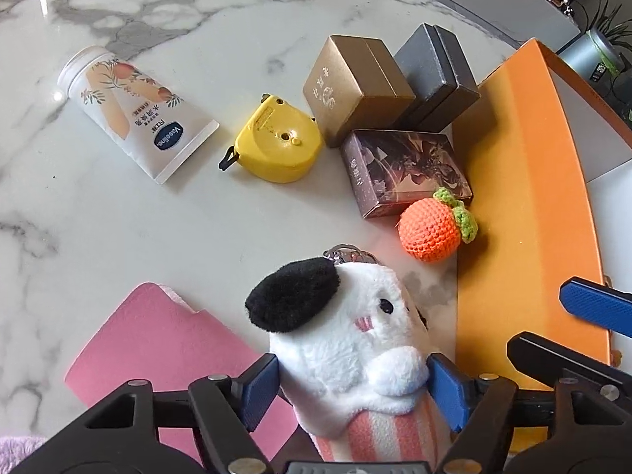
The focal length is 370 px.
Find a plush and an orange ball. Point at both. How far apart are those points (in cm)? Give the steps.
Plush: at (350, 334), depth ~ 13.2 cm
Orange ball: at (434, 234), depth ~ 21.6 cm
Offset across the image ~ 6.7 cm
Depth offset = 21.6 - 13.2 = 8.4 cm
Straight-line distance = sqrt(offset across the image**2 + depth offset**2) = sqrt(6.7**2 + 8.4**2) = 10.7 cm
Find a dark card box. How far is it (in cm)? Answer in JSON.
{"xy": [403, 172], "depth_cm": 23.7}
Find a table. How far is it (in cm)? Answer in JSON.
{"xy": [109, 221], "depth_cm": 16.9}
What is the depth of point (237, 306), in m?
0.190
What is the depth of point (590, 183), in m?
0.378
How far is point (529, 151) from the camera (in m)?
0.215
